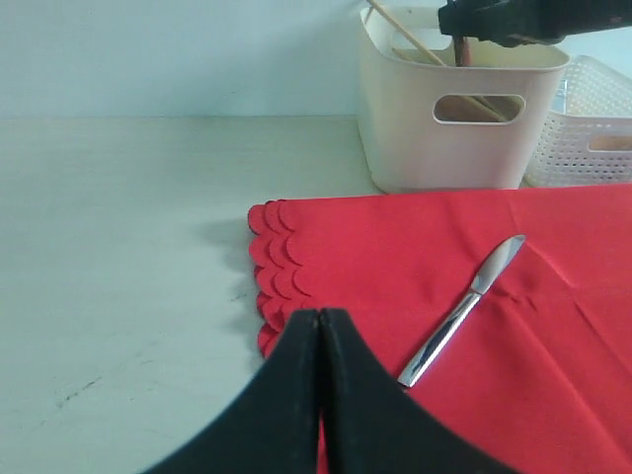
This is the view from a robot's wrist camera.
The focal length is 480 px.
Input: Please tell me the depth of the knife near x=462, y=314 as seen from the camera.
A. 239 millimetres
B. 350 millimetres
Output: B
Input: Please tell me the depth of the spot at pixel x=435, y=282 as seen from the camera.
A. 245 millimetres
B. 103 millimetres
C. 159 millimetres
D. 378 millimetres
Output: D
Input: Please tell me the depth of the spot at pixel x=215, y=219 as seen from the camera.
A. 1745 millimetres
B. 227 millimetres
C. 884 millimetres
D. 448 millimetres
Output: D
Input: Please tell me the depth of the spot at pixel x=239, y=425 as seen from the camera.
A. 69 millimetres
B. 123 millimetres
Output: A
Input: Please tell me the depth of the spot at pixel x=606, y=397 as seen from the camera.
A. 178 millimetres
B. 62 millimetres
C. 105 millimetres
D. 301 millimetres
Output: D
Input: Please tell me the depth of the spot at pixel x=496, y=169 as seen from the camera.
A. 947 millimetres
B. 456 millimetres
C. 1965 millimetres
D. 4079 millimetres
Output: B
